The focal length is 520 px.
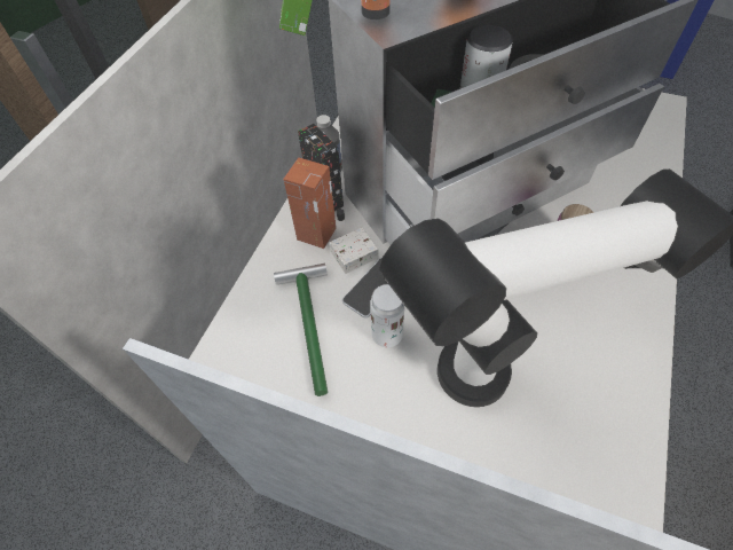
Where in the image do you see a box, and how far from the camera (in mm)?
(353, 250), 1106 mm

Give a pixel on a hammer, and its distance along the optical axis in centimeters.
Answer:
(308, 319), 102.5 centimeters

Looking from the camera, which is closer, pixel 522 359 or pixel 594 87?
pixel 594 87

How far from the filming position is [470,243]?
60.6cm

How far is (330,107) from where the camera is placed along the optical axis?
2791mm

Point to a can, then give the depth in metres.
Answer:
(486, 54), 0.841 metres

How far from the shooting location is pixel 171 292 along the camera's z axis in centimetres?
138.4

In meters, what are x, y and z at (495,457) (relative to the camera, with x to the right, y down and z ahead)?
(0.221, 0.314, 0.891)

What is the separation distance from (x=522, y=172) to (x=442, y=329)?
47.4cm

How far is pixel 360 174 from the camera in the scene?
3.587 feet

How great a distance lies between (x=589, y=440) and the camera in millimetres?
903

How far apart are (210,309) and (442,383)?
918mm

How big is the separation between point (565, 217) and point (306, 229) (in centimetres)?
52.9

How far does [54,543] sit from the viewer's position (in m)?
1.630

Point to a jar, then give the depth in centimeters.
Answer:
(386, 316), 91.2 centimeters

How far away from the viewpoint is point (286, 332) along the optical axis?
103.8 centimetres

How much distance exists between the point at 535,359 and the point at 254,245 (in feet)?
3.584

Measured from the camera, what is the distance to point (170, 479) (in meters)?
1.729

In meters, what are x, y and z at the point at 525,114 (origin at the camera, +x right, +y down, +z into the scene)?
(0.252, -0.256, 0.825)

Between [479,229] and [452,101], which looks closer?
[452,101]

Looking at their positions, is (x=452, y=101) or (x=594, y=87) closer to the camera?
(x=452, y=101)
